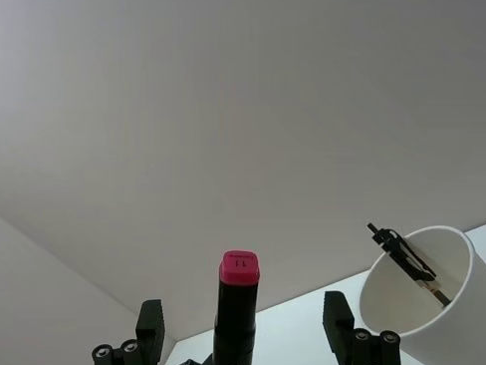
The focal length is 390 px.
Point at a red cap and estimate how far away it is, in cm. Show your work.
Position in the image: (239, 270)
Opposite edges: (219, 268), (258, 268)
Apparent size = 258 − 219 = 39 px
Real size ≈ 1.4 cm
Distance = focal length × real size / apparent size = 390 × 1.4 / 39 = 14.0 cm
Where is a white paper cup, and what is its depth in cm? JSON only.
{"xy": [478, 342], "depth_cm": 22.7}
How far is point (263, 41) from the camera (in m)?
0.353
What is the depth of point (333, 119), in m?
0.381
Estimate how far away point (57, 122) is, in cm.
54.5
